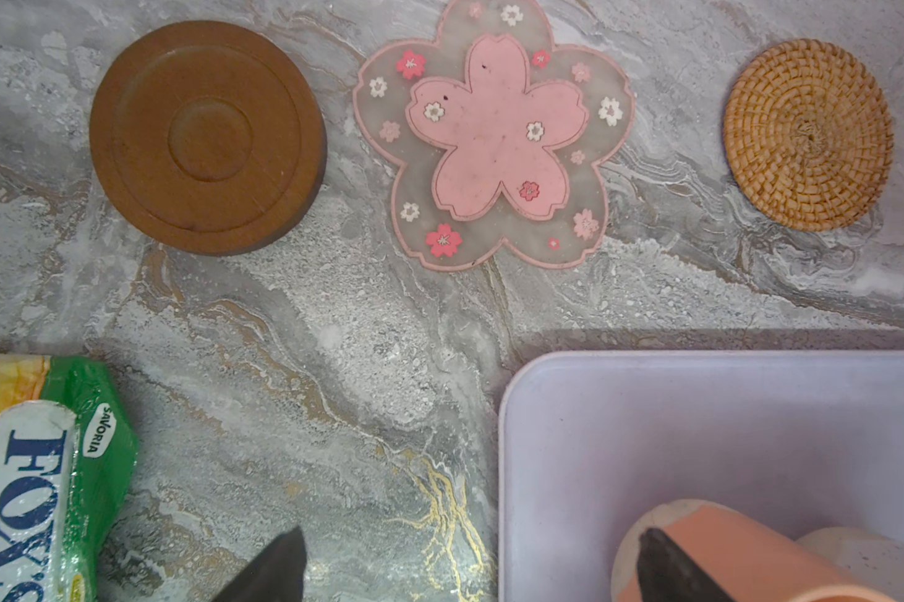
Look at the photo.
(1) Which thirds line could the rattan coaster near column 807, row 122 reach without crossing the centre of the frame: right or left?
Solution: right
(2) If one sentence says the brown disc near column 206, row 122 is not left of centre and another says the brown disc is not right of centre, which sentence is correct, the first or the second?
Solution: the second
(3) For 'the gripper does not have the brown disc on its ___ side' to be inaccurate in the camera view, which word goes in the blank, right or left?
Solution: left
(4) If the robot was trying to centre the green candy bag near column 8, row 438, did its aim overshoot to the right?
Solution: yes
